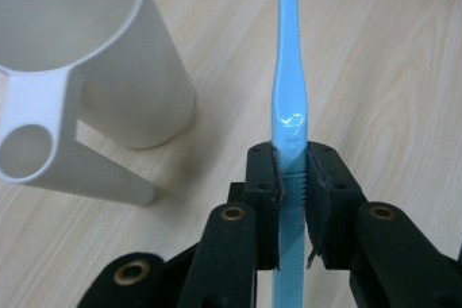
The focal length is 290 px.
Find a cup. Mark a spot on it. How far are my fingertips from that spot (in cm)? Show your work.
Where the fingertips would meet: at (291, 165), depth ≈ 11.4 cm
Cup: at (87, 58), depth ≈ 11.2 cm
Forward = object depth - fingertip depth = 11.2 - 11.4 = -0.2 cm
Right of the fingertips ≈ -7.8 cm
Down from the fingertips ≈ -4.1 cm
Straight-line distance = √(forward² + right² + down²) = √((-0.2)² + (-7.8)² + (-4.1)²) = 8.8 cm
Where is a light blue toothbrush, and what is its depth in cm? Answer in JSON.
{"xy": [288, 85], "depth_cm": 9.3}
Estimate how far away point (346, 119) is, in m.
0.201
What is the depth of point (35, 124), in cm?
10.3
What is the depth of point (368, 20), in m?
0.227
